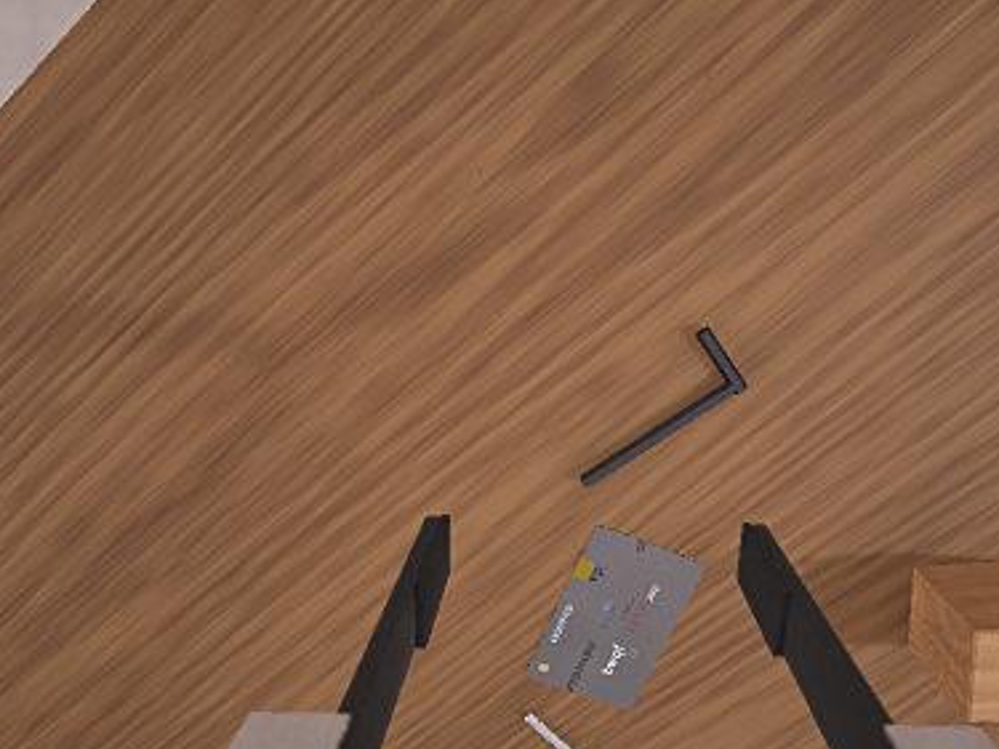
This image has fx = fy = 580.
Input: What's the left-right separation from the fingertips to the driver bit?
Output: 9 mm to the left
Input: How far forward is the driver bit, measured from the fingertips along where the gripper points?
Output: 110 mm
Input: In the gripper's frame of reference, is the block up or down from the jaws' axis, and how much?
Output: 83 mm down
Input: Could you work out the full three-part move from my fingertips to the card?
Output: 16 mm to the right, 105 mm down, 111 mm forward
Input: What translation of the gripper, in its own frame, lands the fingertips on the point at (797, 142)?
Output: 82 mm to the right, 103 mm up, 108 mm forward
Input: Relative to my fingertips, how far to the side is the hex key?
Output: 42 mm to the right
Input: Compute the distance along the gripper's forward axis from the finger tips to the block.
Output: 68 mm
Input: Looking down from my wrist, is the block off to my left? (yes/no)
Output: no
